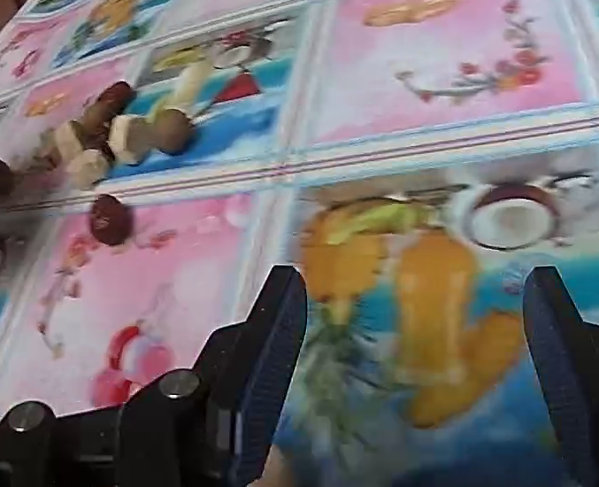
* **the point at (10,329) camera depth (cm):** 25.1
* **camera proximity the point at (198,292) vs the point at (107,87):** point at (198,292)
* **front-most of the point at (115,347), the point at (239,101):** point at (115,347)
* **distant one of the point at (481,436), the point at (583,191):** point at (583,191)
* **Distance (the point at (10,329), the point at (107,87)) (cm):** 16.5
